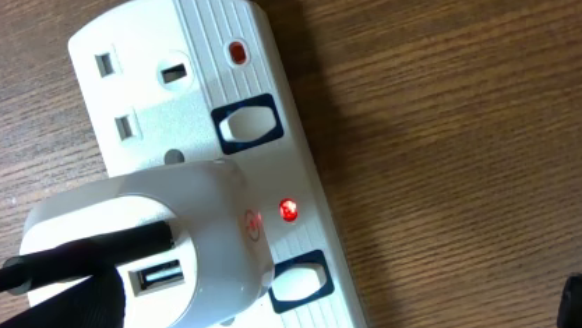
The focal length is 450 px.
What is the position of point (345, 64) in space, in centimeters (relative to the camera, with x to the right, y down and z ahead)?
(2.0, -3.5, 15.9)

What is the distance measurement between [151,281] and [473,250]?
0.105 meters

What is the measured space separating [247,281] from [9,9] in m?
0.157

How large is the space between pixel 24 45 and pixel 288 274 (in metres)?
0.144

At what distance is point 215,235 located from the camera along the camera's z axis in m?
0.120

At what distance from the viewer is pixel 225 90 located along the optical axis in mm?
148

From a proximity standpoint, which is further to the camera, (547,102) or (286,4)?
(286,4)

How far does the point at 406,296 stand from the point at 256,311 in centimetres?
5.4

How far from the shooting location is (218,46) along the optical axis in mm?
148

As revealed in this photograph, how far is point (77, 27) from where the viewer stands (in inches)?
7.36

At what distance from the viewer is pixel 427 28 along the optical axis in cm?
15.0

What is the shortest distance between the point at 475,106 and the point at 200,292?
0.342 feet

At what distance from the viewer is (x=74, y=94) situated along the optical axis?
191 mm

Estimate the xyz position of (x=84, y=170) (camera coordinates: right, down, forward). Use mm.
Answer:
(-83, 2, 194)

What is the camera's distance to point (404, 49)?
0.501ft

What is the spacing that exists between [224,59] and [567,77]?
114 millimetres

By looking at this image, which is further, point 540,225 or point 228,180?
point 540,225

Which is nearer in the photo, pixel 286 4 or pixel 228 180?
pixel 228 180

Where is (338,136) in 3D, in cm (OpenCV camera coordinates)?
(1.7, -1.0, 16.3)

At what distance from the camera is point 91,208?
12.6 cm

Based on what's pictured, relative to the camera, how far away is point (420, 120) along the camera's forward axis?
6.08 inches
